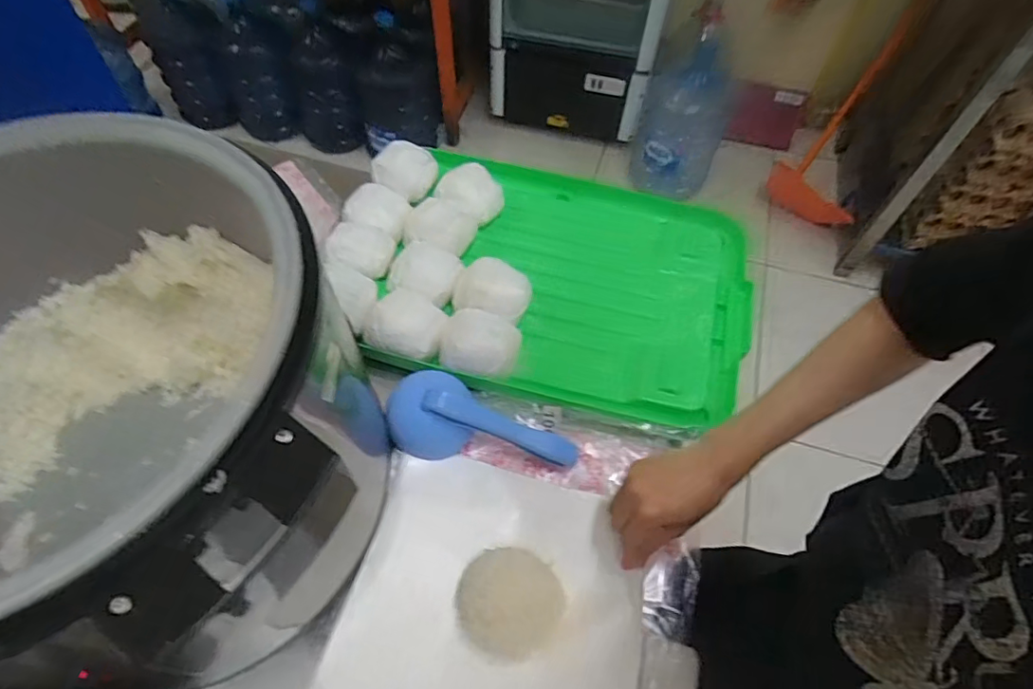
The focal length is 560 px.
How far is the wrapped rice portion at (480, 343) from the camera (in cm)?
65.0
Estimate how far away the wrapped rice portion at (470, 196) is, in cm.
78.2
